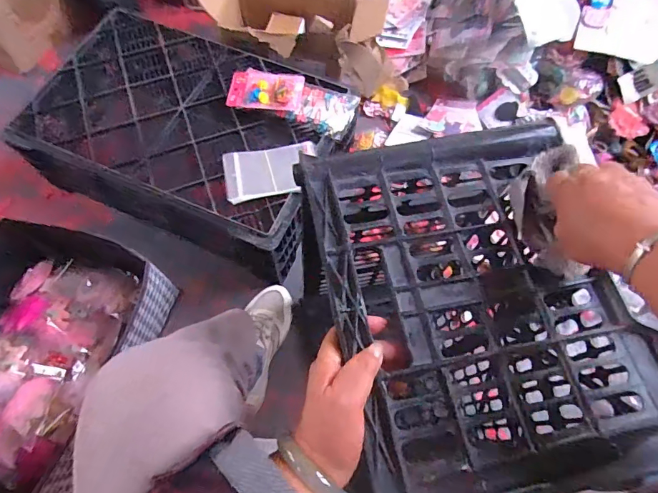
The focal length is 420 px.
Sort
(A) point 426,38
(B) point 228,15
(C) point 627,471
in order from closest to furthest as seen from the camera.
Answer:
(C) point 627,471
(B) point 228,15
(A) point 426,38

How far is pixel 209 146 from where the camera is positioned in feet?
2.573

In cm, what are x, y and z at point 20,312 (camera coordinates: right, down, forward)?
(-57.6, 12.3, 77.5)

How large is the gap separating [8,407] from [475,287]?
775mm

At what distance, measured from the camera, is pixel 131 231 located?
865 millimetres

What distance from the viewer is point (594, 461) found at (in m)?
0.320

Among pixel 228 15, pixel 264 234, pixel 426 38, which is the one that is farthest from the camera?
pixel 426 38

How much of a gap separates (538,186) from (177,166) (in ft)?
2.078

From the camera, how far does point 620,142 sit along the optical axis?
101.3cm

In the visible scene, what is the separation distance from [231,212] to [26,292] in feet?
1.401

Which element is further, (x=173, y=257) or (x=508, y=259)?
(x=173, y=257)

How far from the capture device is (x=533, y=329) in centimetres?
37.1

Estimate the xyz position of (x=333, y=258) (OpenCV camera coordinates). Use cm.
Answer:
(0.4, 1.1, 37.9)

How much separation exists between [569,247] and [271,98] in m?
0.612

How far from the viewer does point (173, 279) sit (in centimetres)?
84.3

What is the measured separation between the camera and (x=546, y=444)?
12.91 inches

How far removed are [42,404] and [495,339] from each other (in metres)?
0.712

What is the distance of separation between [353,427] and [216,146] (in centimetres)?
62.4

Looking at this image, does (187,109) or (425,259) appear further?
(187,109)

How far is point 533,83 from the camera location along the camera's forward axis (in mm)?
988

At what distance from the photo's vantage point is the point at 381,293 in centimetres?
37.6

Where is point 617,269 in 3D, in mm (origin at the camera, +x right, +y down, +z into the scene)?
(202, 16, 302)

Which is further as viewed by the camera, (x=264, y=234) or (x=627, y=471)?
(x=264, y=234)
